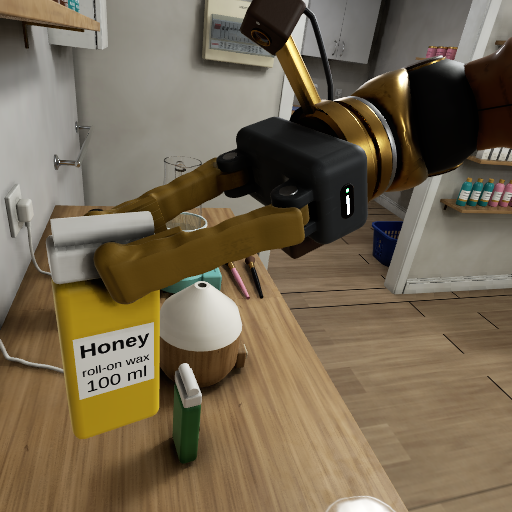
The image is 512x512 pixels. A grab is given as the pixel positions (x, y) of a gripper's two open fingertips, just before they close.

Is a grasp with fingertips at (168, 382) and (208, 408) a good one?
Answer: Yes

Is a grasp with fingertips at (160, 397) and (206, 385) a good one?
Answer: Yes

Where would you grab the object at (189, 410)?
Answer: [[160, 404], [210, 389]]

